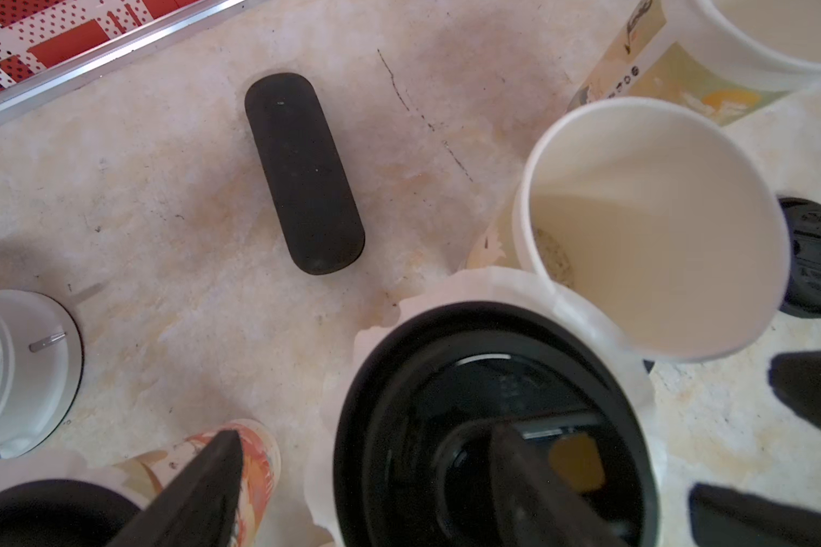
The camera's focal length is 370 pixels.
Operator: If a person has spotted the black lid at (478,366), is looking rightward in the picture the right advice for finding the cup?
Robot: Yes
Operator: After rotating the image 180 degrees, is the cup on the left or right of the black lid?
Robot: Left
